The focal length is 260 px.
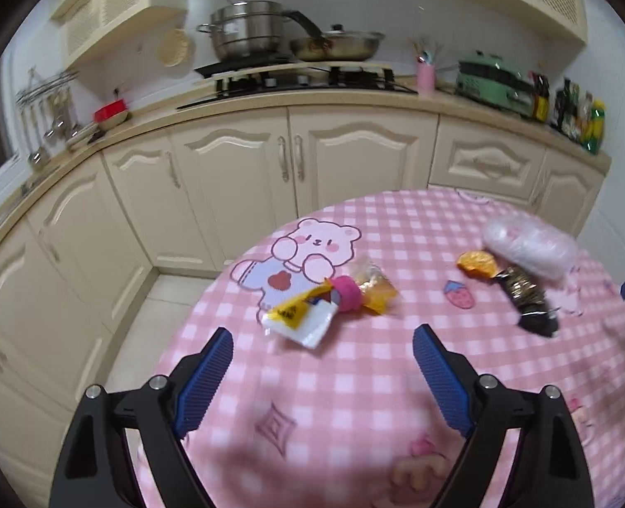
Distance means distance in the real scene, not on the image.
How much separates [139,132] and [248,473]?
3.163 ft

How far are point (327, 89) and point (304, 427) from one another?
734 mm

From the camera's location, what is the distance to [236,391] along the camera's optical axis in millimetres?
143

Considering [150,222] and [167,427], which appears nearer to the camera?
[167,427]

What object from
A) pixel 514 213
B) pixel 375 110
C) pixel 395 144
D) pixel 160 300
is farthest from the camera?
pixel 160 300

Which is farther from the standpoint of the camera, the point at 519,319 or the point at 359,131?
the point at 359,131

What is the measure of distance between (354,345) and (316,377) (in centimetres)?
3.4

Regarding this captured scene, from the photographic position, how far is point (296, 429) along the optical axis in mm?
124

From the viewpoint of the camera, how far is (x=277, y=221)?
2.806 ft

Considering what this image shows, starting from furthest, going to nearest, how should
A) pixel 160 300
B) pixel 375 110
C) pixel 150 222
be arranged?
1. pixel 160 300
2. pixel 150 222
3. pixel 375 110

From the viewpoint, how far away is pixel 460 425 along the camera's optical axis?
5.7 cm

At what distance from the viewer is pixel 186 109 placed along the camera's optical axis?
62.1 centimetres

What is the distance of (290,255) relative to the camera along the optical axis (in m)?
0.235

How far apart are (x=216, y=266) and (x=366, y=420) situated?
3.400ft

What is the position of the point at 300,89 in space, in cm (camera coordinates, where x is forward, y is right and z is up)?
(60.9, -3.7, 46.2)

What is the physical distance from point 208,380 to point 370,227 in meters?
0.216

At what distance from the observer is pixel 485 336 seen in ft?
0.510

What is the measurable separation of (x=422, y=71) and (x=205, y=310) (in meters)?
1.091

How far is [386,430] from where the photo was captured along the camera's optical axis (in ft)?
0.390

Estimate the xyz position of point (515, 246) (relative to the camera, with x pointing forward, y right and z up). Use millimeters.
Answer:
(182, 189, 9)

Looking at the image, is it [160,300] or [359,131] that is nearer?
[359,131]

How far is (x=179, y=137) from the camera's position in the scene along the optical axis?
672 mm

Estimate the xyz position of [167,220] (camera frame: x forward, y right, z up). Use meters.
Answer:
(0.909, -0.591, 0.140)
